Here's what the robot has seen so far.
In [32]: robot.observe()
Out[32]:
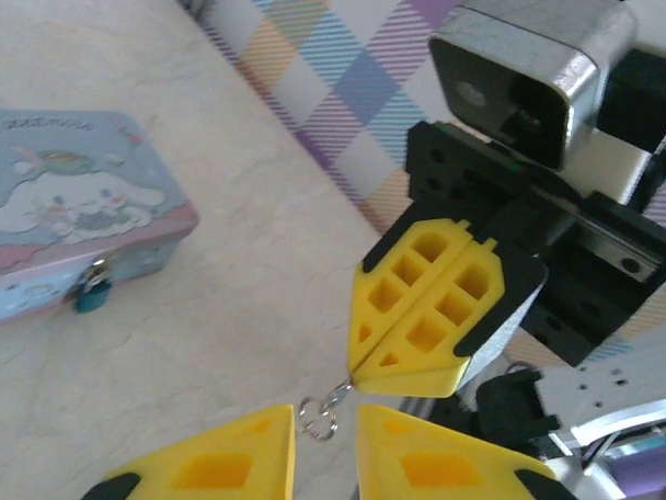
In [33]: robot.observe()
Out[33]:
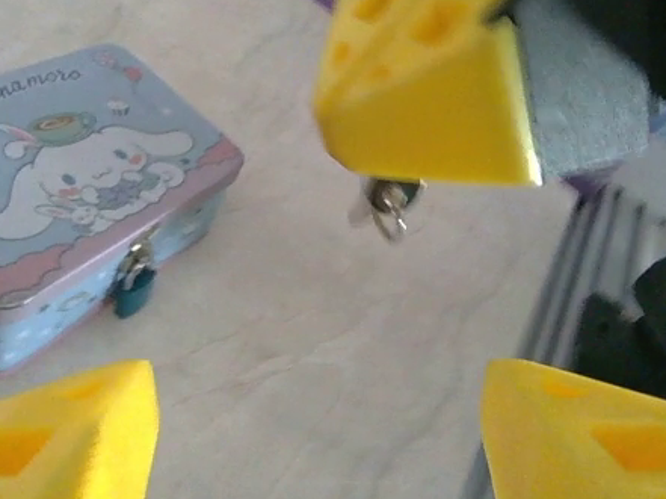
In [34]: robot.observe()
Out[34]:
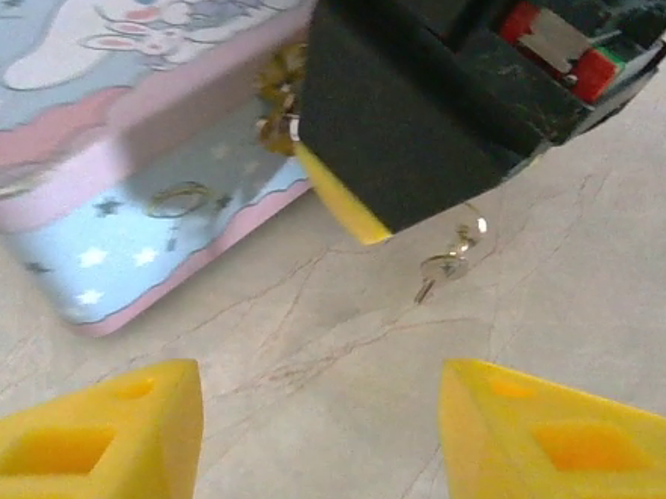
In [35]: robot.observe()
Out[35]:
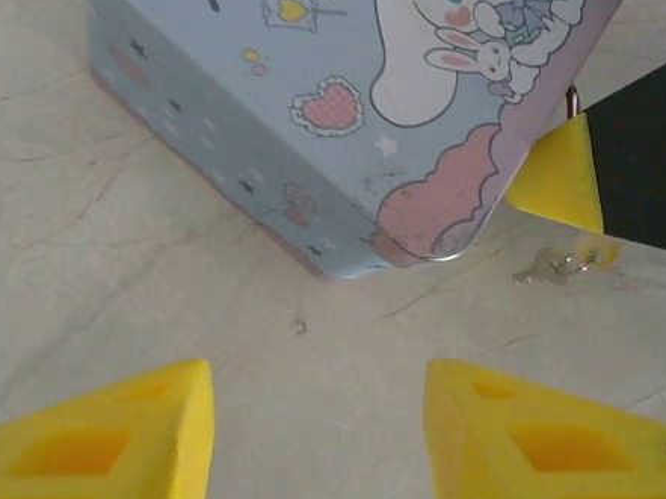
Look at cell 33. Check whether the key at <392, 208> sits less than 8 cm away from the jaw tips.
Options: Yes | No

Yes

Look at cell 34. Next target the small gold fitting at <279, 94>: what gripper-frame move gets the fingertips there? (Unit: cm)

Left 1.1 cm, up 1.4 cm and forward 10.2 cm.

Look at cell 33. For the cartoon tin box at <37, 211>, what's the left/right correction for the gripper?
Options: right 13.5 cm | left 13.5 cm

left 13.5 cm

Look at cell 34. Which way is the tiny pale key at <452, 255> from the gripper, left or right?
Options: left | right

right

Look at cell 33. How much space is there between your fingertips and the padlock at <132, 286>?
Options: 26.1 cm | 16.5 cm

26.1 cm

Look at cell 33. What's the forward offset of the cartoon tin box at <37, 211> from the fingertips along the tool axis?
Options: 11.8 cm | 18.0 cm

18.0 cm

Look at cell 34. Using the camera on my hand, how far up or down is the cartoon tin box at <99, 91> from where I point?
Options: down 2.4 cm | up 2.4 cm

up 2.4 cm

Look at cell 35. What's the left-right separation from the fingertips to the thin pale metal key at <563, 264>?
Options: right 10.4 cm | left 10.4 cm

right 10.4 cm

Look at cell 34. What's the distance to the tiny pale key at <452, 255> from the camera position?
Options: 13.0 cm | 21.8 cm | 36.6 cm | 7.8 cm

21.8 cm

